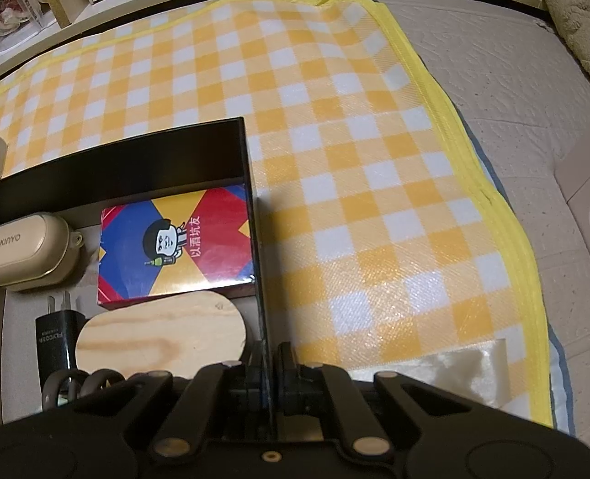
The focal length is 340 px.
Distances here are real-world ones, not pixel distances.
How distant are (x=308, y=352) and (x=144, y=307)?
0.277 ft

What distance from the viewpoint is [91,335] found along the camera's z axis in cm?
14.8

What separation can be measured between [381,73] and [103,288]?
23.7 centimetres

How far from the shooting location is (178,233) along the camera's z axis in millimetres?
175

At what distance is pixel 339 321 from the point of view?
0.542 feet

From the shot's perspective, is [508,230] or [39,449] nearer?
[39,449]

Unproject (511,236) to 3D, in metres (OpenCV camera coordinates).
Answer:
(0.121, -0.004, 0.163)

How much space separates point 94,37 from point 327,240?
33.4 centimetres

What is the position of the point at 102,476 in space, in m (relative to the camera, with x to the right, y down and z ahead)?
(-0.030, 0.037, 0.038)

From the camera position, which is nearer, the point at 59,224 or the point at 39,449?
the point at 39,449

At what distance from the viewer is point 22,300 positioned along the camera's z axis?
0.176 meters

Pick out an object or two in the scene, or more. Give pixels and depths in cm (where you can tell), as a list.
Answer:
- beige earbud case [32,251]: 15.2 cm
- colourful card box [176,243]: 17.2 cm
- black charger [55,341]: 14.6 cm
- black box [253,223]

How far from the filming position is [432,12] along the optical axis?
0.324 m

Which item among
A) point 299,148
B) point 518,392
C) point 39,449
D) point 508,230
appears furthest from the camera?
point 299,148

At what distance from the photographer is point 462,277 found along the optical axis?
160 millimetres

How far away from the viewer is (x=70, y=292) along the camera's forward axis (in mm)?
179

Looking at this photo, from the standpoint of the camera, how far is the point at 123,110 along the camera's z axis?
23.4 cm

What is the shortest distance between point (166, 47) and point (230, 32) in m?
0.060
